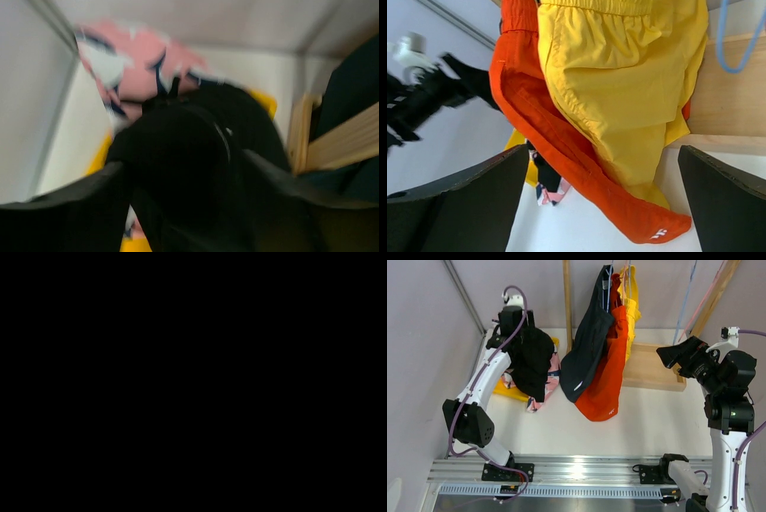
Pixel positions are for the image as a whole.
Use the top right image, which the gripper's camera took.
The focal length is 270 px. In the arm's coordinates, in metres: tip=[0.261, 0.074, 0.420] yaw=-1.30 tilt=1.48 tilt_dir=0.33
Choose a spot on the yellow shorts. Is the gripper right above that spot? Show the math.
Yellow shorts: at (615, 58)
Going straight down, the gripper lands at: (749, 231)
Offset right in the image ≈ -0.035 m
Offset up in the image ≈ 0.140 m
Image right, in the arm's axes = (cos(yaw), sin(yaw)) = (cos(-1.30), sin(-1.30)) = (0.267, -0.964)
Image up, in the arm's axes = (-sin(yaw), cos(yaw)) = (0.964, 0.267)
Move = offset right × image right + offset up × image up = -0.035 × (0.267, -0.964) + 0.140 × (0.964, 0.267) = (0.126, 0.071) m
New position = tip + move = (0.261, 0.074) + (0.126, 0.071) = (0.387, 0.145) m
Length of the move = √(0.126² + 0.071²) = 0.145 m
Lined up (within 0.02 m)? 0.145 ≥ 0.02, so no
